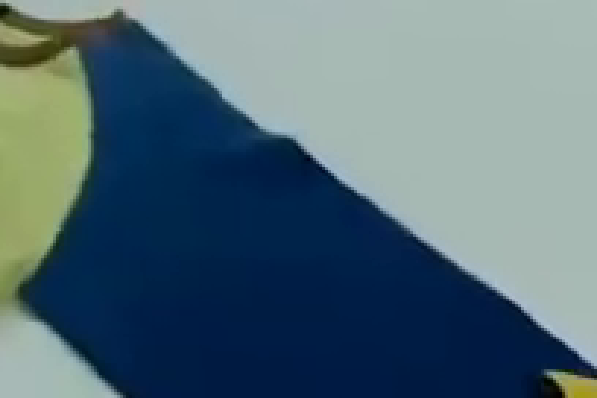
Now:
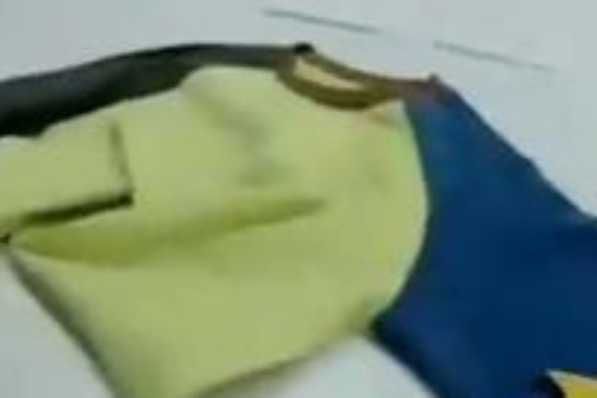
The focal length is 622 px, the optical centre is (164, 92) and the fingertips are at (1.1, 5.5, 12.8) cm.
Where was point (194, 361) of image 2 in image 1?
out of view
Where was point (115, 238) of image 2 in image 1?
out of view
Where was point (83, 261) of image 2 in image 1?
out of view
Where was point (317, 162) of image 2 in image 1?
out of view
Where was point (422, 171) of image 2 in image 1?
[90, 117]
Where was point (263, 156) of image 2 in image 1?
out of view
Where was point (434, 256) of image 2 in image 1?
[90, 206]
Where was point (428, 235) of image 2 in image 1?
[86, 185]
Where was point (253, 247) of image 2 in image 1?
out of view
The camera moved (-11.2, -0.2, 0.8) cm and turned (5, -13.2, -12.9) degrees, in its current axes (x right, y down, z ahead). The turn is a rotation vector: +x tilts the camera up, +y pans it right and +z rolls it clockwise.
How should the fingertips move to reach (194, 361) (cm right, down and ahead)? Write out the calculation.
Match in image 1: out of view, so can't triangulate
Estimated depth ≈ 23.7 cm
Right of the camera ≈ 1.2 cm
Down from the camera ≈ 11.0 cm
Offset = (right, down, depth) - fingertips = (1.2, 11.0, 23.7) - (1.1, 5.5, 12.8) = (0.1, 5.5, 10.9) cm
If I closed now, would that point be between the fingertips? no
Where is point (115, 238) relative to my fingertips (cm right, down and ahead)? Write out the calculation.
Match in image 1: out of view, so can't triangulate
Estimated depth ≈ 31.5 cm
Right of the camera ≈ -2.5 cm
Down from the camera ≈ 7.6 cm
Offset = (right, down, depth) - fingertips = (-2.5, 7.6, 31.5) - (1.1, 5.5, 12.8) = (-3.6, 2.1, 18.7) cm
If I closed now, would that point be between the fingertips? no
